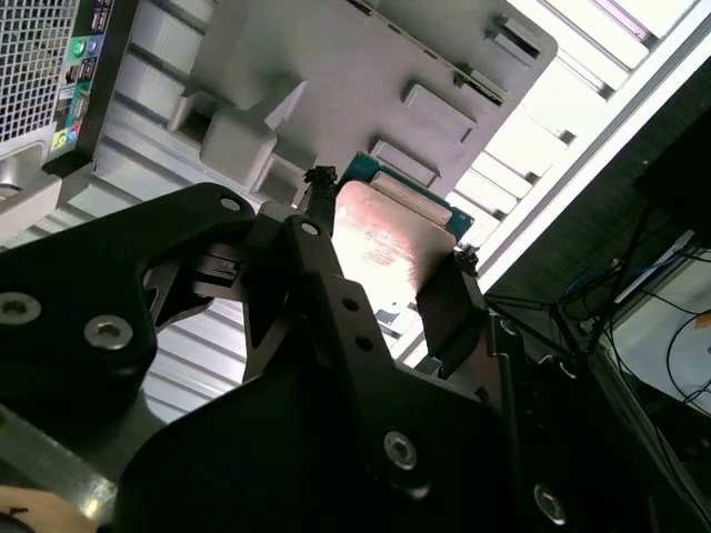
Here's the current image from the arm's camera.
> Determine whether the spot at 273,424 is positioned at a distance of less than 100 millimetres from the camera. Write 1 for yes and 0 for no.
1
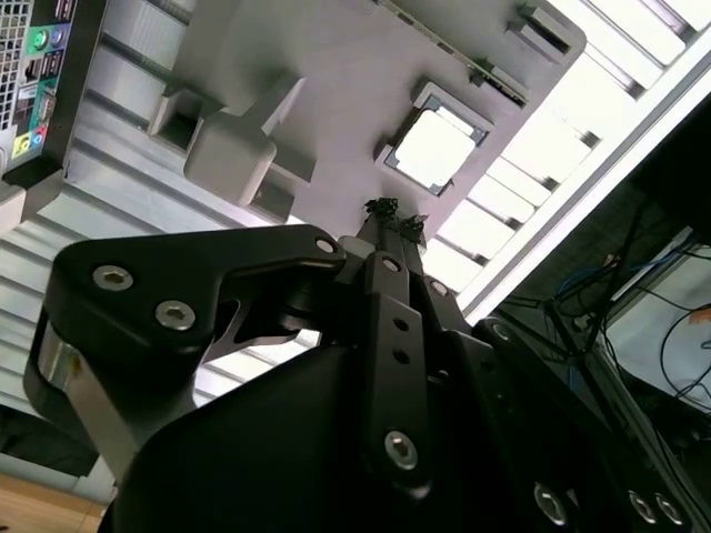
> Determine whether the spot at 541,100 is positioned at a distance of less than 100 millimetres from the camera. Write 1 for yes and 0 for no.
0
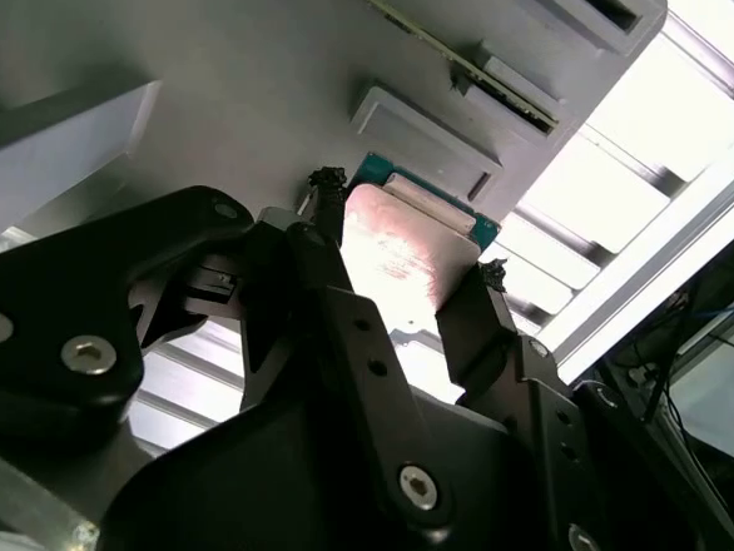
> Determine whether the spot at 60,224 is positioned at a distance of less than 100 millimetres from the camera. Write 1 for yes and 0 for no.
0
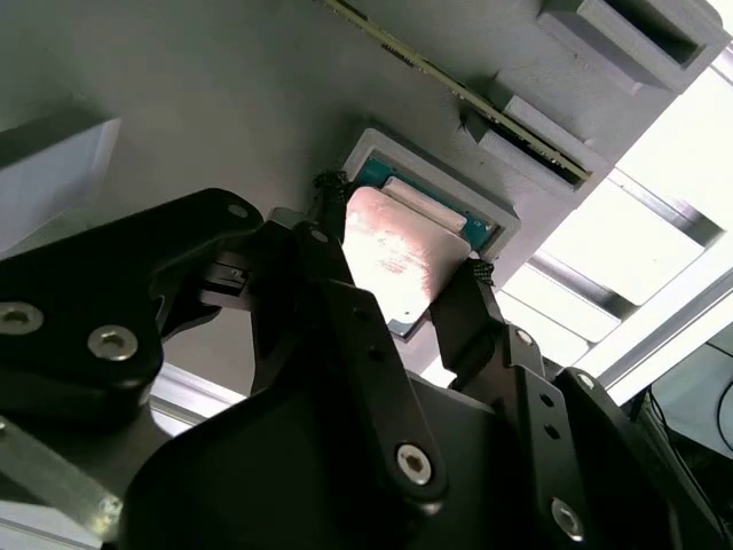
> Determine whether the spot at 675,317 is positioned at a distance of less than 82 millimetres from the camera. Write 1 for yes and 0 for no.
0
